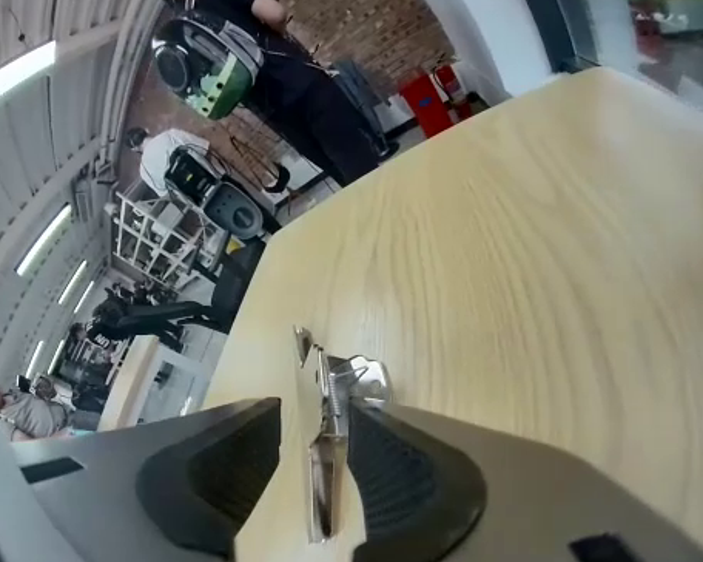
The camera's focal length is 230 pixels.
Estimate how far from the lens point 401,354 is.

16.2 cm

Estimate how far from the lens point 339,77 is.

147.6 cm

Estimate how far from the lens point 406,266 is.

20.6 cm

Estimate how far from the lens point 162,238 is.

310.3 cm

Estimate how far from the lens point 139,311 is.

90.1 cm

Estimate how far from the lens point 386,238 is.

24.3 cm

